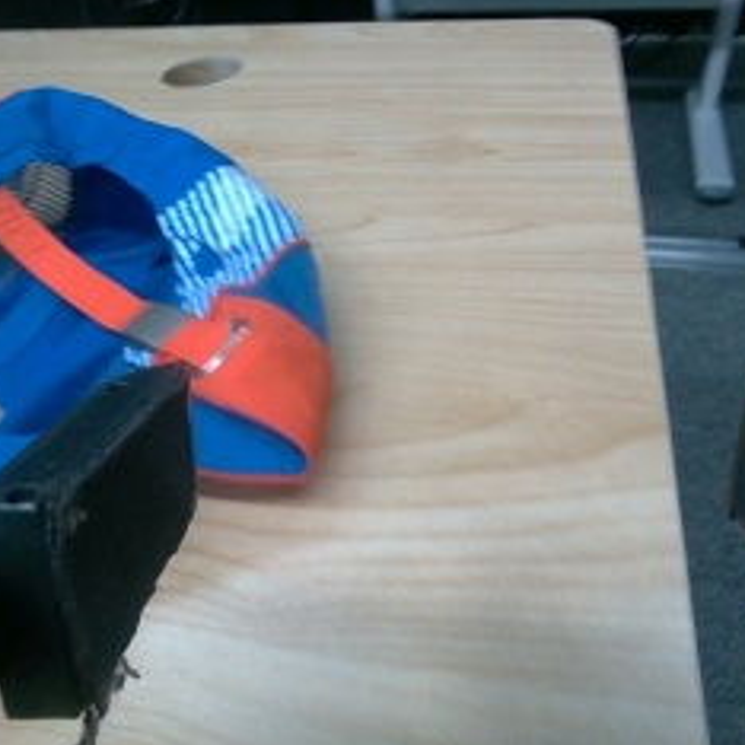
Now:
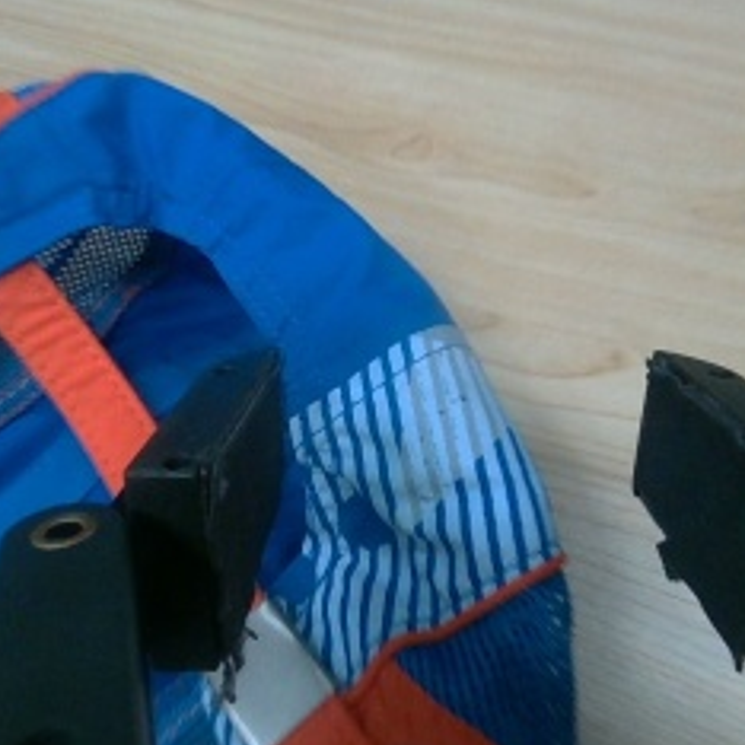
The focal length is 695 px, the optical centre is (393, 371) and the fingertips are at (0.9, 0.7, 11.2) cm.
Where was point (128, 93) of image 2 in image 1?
[48, 98]
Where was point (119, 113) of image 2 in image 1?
[44, 107]
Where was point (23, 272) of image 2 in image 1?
out of view
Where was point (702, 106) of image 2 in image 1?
[420, 106]
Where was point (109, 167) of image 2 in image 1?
[42, 132]
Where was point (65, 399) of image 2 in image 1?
[29, 261]
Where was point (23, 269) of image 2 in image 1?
out of view
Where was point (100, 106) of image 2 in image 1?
[32, 104]
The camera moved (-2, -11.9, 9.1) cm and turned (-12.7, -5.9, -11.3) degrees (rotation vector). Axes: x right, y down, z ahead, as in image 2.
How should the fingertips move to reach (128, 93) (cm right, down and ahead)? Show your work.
Same point in image 1: (48, 98)
Lens distortion: small
With the camera's turn undone = (48, 98) rotated by (12.7, 5.9, 11.3) degrees = (174, -147)
Shift in y = -147 - 93 = -240 px
Pixels from centre = -147 - 371 = -518 px
Depth = (focal length · move down - pixels from centre · move ahead) / shift = (695 · (-11.9) - (-518) · 9.1) / (-240) = (-8270.5 - (-4713.8)) / (-240) = -3556.7 / (-240) = 14.8 cm
Right of the camera = (x - centre x) · depth / focal length = (128 - 393) · 14.8 / 695 = -5.6 cm
Down from the camera = (y - centre y) · depth / focal length = (93 - 371) · 14.8 / 695 = -5.9 cm
Offset = (right, down, depth) - fingertips = (-5.6, -5.9, 14.8) - (0.9, 0.7, 11.2) = (-6.5, -6.6, 3.6) cm
Between the fingers? no
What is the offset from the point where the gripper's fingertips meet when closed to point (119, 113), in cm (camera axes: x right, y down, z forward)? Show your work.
Same point in image 1: (44, 107)
Lens distortion: small
With the camera's turn undone = (44, 107) rotated by (12.7, 5.9, 11.3) degrees = (169, -136)
Shift in y = -136 - 113 = -249 px
Pixels from centre = -136 - 371 = -507 px
Depth = (focal length · move down - pixels from centre · move ahead) / shift = (695 · (-11.9) - (-507) · 9.1) / (-249) = (-8270.5 - (-4613.7)) / (-249) = -3656.8 / (-249) = 14.7 cm
Right of the camera = (x - centre x) · depth / focal length = (119 - 393) · 14.7 / 695 = -5.8 cm
Down from the camera = (y - centre y) · depth / focal length = (113 - 371) · 14.7 / 695 = -5.5 cm
Offset = (right, down, depth) - fingertips = (-5.8, -5.5, 14.7) - (0.9, 0.7, 11.2) = (-6.7, -6.2, 3.5) cm
Between the fingers? no
